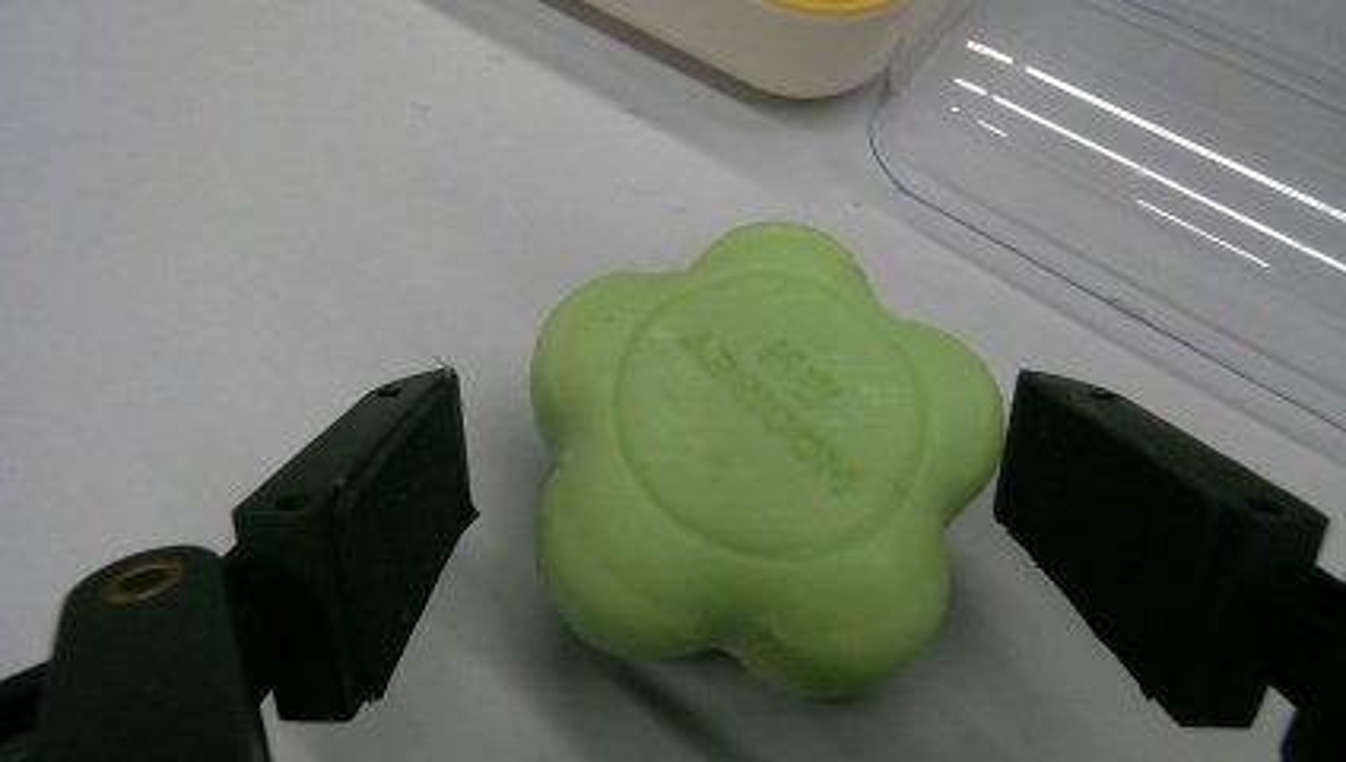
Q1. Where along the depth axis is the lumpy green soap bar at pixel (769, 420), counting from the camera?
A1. 8.3 cm.

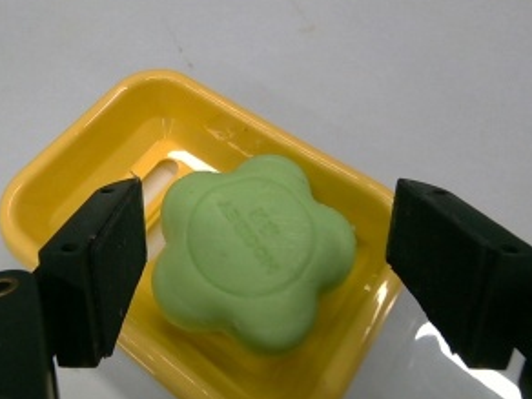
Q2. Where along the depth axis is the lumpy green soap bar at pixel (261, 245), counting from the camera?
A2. 11.7 cm.

